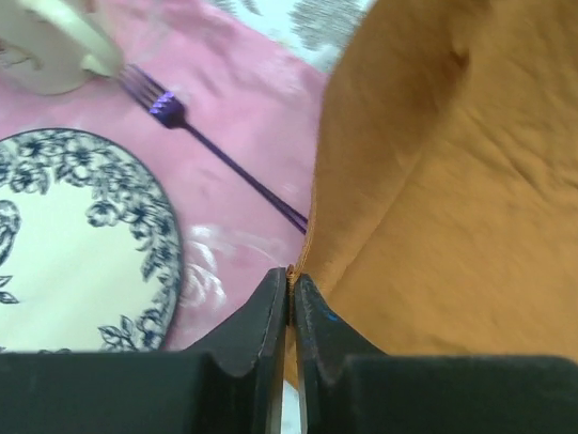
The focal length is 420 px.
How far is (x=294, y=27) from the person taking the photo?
0.348 metres

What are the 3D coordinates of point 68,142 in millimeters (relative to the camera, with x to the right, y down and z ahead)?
(-169, -57, 325)

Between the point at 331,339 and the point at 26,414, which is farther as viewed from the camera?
the point at 331,339

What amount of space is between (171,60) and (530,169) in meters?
0.291

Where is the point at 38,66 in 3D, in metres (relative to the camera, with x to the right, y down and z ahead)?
(-0.187, -0.112, 0.316)

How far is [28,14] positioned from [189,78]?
0.113 meters

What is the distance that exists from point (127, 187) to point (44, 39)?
11.5cm

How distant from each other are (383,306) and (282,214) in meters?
0.098

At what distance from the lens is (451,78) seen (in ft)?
1.015

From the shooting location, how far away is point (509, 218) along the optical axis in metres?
0.298

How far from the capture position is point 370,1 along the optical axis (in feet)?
1.133

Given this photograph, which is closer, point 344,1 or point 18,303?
point 18,303

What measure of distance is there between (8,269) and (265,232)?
0.202 metres

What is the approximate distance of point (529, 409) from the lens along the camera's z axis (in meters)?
0.030

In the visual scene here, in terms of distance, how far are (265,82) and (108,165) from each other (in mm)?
136

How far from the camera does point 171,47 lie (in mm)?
346

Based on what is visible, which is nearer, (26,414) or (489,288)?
(26,414)

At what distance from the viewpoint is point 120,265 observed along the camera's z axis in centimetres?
31.2

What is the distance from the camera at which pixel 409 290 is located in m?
0.294

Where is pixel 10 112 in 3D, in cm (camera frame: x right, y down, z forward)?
(-23.1, -8.6, 34.9)

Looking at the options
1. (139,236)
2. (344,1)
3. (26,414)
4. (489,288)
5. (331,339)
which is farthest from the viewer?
(344,1)

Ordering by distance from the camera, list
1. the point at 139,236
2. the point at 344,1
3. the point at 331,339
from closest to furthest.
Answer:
the point at 331,339 → the point at 139,236 → the point at 344,1

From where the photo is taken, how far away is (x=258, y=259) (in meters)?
0.307
